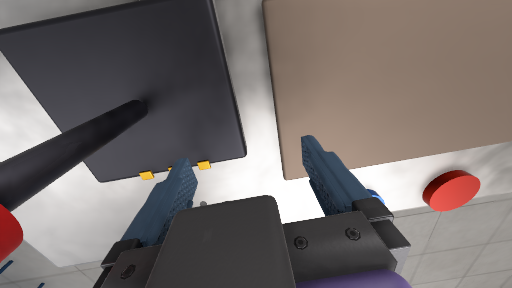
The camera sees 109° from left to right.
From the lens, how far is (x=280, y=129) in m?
0.19

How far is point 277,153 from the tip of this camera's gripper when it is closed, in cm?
6.3

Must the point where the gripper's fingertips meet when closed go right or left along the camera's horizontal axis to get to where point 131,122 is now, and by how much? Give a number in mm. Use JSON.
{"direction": "left", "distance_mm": 81}

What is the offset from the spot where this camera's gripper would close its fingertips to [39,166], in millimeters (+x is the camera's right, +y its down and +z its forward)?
(-78, -5, -85)

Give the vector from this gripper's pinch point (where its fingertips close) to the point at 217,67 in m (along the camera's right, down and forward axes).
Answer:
(-0.023, -0.075, -0.013)

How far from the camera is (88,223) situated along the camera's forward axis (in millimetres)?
245

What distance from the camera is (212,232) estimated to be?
46 millimetres

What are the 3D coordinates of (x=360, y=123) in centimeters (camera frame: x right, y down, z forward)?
(10.8, -2.1, 18.9)

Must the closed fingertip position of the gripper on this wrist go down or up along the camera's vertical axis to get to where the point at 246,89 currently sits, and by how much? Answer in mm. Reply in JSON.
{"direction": "up", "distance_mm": 67}

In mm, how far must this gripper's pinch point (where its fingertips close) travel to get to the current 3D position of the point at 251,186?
85

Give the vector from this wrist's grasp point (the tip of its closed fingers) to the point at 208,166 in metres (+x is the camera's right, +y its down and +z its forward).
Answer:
(-0.040, 0.009, 0.027)

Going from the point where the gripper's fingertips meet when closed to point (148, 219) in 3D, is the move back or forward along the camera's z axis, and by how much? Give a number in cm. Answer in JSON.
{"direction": "back", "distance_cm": 6.1}

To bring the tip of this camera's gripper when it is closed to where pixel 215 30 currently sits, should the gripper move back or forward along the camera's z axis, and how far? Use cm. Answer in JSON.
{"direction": "back", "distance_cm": 2.4}

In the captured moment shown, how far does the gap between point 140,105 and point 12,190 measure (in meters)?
0.09

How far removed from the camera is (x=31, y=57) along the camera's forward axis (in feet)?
0.44

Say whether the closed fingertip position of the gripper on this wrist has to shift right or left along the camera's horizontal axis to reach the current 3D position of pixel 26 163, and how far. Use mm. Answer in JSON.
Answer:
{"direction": "left", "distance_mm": 80}

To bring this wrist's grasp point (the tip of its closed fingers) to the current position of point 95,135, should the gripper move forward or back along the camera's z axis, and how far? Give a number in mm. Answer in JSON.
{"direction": "back", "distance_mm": 58}

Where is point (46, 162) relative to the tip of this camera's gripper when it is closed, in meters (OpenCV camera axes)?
(-0.078, -0.007, -0.083)
